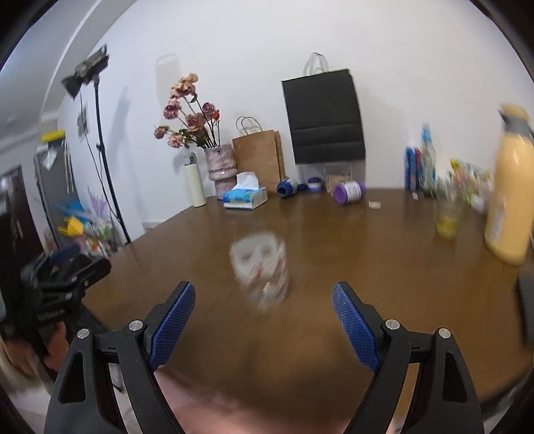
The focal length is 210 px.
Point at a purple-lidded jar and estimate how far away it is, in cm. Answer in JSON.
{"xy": [349, 192], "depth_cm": 57.8}
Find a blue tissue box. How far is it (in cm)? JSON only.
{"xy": [246, 197], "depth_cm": 69.3}
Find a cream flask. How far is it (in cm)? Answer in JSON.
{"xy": [196, 184], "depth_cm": 84.1}
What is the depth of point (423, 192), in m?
0.60
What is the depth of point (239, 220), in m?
0.62
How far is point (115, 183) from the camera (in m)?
1.38
